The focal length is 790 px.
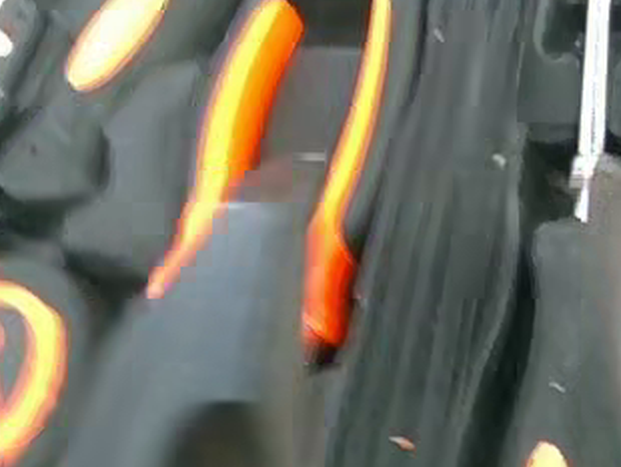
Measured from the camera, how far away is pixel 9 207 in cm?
20.7

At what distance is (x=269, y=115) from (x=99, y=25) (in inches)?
2.28

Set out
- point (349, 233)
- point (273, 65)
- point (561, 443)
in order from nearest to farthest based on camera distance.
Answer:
point (561, 443), point (349, 233), point (273, 65)

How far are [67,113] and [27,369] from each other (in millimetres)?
66

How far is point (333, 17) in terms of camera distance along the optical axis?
0.206m

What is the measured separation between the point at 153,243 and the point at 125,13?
0.071 metres

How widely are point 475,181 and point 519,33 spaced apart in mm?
36

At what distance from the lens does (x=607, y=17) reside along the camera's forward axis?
16.6cm

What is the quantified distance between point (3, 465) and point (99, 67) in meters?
0.098

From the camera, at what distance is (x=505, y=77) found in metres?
0.161

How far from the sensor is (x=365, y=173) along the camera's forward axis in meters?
0.167

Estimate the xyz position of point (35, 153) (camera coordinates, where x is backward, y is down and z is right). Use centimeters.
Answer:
(-20.8, -2.1, -7.0)

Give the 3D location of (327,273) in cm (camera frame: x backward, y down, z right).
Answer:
(-16.2, 0.8, 0.4)

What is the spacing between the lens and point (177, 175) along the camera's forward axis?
0.186m

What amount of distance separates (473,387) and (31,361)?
0.324ft

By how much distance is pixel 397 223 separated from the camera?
0.157 m

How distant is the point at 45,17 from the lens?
0.226 m

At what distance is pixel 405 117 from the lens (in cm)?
16.7

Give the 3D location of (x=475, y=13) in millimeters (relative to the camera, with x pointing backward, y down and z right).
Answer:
(-170, -49, 37)

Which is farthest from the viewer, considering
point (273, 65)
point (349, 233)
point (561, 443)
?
point (273, 65)

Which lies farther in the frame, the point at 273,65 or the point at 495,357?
the point at 273,65

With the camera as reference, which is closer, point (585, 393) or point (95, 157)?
point (585, 393)

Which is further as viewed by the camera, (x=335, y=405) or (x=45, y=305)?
(x=45, y=305)
